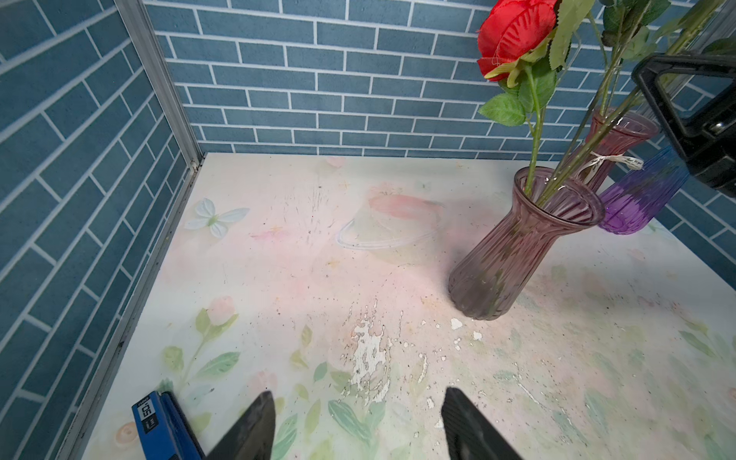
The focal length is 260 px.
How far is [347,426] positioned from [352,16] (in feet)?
2.156

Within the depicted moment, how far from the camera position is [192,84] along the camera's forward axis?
55.8 centimetres

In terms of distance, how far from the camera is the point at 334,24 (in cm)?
50.8

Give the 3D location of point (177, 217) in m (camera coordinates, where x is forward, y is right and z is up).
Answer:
(0.533, -0.374, 0.066)

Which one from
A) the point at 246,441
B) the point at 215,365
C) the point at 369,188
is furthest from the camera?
the point at 369,188

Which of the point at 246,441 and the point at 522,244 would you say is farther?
the point at 522,244

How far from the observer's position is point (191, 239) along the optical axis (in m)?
0.488

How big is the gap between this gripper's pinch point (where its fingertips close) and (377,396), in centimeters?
28.8

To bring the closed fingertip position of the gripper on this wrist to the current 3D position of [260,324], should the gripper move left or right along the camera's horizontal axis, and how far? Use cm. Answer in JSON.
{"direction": "left", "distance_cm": 14.8}

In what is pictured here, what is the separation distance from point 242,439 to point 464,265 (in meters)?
0.403

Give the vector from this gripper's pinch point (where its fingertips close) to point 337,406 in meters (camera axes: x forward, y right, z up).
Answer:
(0.242, -0.025, -0.138)

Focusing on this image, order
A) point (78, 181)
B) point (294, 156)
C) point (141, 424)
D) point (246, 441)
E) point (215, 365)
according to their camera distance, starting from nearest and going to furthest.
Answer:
point (246, 441)
point (141, 424)
point (215, 365)
point (78, 181)
point (294, 156)

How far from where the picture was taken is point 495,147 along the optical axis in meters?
0.755

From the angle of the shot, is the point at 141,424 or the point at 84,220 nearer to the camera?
the point at 141,424

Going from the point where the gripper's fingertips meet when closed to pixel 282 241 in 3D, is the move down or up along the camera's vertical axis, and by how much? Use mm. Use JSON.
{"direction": "up", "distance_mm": 68}

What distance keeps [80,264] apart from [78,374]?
0.145m

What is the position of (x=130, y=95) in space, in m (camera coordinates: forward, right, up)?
(0.489, -0.430, 0.277)

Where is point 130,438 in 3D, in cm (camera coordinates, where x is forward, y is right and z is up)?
(30.0, -26.7, -20.4)

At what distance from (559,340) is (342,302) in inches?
14.28

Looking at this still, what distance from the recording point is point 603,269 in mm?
527

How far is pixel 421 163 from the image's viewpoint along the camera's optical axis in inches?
27.47

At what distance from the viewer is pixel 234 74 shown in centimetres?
55.3

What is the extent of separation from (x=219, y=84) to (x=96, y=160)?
10.91 inches

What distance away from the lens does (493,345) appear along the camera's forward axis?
0.407m

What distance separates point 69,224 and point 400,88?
0.649 m

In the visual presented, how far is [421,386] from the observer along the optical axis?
36.1 cm

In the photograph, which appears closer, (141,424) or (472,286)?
(141,424)
